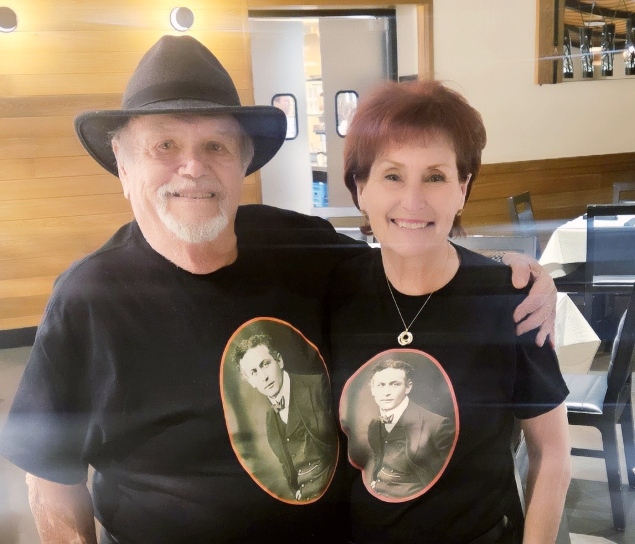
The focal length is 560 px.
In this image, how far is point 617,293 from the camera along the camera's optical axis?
212 cm

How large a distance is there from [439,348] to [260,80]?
0.53 meters

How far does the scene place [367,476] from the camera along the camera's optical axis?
0.82 meters

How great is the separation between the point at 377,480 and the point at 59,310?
0.51 meters

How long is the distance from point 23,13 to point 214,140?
41cm

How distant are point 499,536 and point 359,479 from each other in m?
0.22

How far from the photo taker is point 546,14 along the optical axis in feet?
3.34

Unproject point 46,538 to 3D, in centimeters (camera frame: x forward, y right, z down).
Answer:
(82, -40, 39)

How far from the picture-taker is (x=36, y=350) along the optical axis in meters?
0.76

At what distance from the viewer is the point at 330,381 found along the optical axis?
844 millimetres

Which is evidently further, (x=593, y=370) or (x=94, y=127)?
(x=593, y=370)

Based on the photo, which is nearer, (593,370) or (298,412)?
(298,412)

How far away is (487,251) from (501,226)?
139mm

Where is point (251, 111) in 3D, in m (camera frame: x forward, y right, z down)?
(0.77, -0.09, -0.22)

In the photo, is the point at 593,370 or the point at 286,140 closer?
the point at 286,140

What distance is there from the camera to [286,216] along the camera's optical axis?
3.06ft

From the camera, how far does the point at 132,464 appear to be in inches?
32.1

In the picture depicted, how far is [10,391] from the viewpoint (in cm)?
85

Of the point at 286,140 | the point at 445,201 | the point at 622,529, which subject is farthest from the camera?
the point at 622,529

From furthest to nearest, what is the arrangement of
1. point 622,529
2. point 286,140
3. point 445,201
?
point 622,529 → point 286,140 → point 445,201

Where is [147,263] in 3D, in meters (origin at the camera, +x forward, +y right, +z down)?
(0.80, -0.24, -0.01)

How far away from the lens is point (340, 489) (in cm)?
87

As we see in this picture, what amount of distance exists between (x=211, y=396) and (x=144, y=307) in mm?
156
